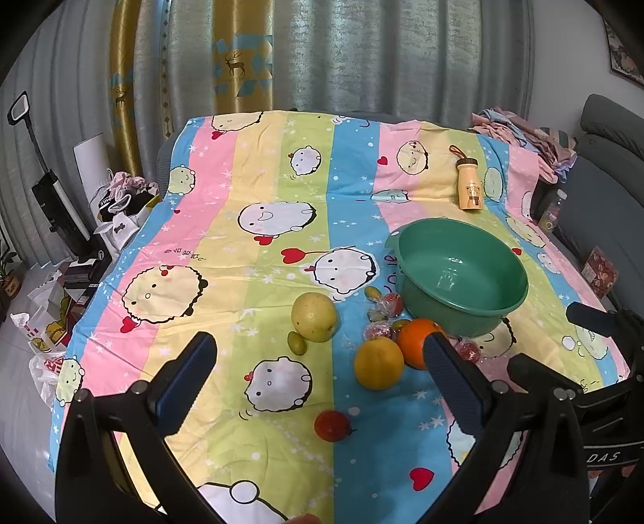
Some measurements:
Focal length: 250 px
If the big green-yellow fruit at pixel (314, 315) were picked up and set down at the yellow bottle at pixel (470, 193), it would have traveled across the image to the right.
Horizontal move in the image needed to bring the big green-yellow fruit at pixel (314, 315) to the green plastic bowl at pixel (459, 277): right.
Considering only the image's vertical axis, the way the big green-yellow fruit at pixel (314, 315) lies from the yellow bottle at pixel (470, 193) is down.
